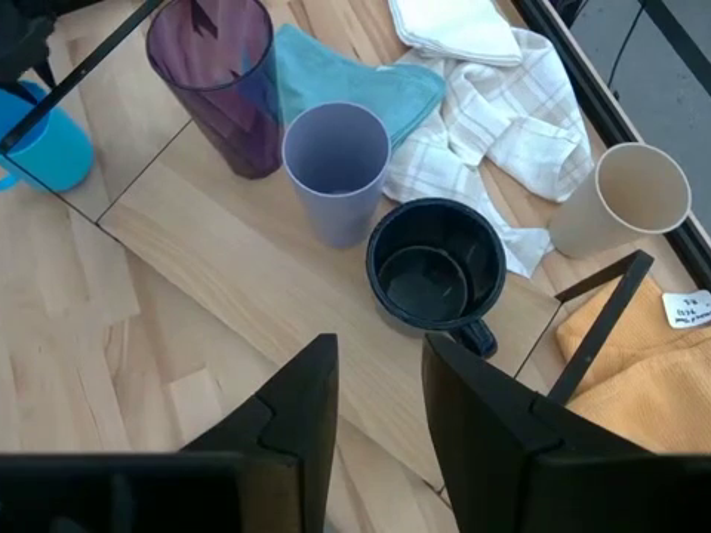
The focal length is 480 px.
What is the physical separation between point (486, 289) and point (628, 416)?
0.609ft

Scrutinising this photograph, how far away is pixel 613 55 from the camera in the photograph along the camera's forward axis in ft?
5.04

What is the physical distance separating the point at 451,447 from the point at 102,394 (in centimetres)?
46.3

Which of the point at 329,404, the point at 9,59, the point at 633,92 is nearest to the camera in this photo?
the point at 329,404

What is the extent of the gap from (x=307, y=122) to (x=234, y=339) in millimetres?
230

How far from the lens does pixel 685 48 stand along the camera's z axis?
5.072 ft

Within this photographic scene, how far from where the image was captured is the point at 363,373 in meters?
0.42

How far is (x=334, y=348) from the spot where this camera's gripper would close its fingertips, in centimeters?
1.7

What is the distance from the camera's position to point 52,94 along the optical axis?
1.155ft

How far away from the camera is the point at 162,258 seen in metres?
0.45

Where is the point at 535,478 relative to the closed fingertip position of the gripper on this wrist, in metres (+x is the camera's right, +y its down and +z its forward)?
(0.015, 0.007, -0.048)

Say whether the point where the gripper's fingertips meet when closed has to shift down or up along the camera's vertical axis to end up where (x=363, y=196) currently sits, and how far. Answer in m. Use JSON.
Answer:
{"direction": "up", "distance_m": 0.068}

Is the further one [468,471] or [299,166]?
[299,166]

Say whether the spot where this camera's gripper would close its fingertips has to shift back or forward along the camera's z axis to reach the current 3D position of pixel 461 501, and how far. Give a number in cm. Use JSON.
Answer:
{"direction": "back", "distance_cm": 2.5}

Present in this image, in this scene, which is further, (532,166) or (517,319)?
(532,166)

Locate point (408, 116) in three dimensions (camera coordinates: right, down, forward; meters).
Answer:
(0.051, -0.148, 0.477)

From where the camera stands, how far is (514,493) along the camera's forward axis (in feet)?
0.22

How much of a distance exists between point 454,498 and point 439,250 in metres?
0.36

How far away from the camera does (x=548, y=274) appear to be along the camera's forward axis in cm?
49.2

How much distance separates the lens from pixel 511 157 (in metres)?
0.52

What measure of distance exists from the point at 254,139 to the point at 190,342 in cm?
21.0

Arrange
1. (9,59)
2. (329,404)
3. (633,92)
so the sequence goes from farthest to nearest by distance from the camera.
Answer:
(633,92) > (9,59) > (329,404)

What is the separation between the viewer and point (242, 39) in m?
0.38

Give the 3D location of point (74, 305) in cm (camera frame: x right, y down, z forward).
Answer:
(-28.9, 4.0, 48.5)

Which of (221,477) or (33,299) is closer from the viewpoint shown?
(221,477)

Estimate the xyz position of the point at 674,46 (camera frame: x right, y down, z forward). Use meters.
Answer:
(1.010, -0.697, 1.546)

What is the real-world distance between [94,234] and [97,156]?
95 mm
